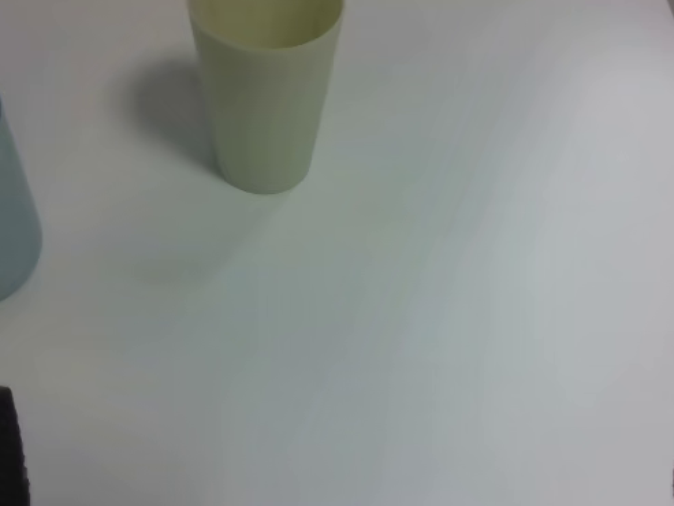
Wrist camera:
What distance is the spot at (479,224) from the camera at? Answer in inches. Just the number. 17.4
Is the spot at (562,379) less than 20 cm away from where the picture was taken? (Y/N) N.
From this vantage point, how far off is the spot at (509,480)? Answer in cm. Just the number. 35.7
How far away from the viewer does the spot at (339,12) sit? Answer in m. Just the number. 0.369
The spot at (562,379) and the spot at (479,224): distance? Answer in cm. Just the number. 9.6
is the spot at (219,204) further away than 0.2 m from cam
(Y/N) Y.
